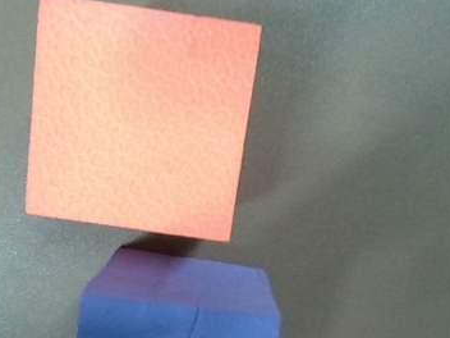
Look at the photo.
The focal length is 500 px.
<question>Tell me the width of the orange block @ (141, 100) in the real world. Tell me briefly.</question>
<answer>Best guess: 5.9 centimetres.</answer>
